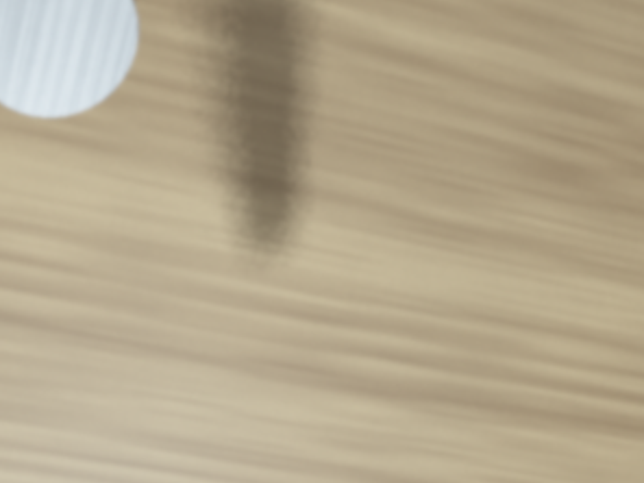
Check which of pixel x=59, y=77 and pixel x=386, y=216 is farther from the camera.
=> pixel x=386, y=216
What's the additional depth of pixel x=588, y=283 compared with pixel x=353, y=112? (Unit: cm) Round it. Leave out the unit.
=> 2
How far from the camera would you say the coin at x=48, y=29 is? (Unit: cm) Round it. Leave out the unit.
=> 11
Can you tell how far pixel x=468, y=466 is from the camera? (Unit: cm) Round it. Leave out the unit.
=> 16
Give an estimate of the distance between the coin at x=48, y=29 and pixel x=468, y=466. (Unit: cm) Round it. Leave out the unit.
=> 9
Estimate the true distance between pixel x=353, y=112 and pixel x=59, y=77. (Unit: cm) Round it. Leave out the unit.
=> 4
